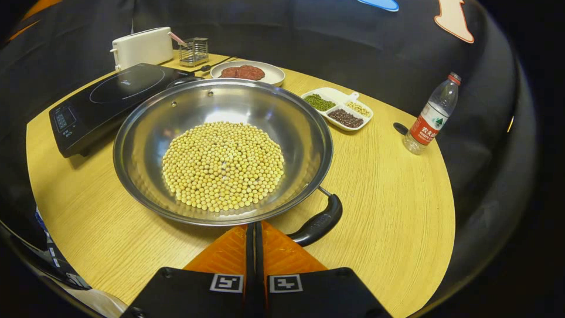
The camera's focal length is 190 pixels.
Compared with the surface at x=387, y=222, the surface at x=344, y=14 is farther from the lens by 16.6 centimeters.
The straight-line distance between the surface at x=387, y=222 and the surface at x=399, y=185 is 9.4 centimeters.
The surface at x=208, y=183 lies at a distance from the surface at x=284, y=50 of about 58.9 centimeters.
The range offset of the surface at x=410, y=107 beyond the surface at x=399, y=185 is 23.6 centimeters.
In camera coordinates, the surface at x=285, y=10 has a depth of 44.5 centimeters.
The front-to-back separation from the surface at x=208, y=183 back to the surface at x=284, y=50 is 34.0 centimeters.
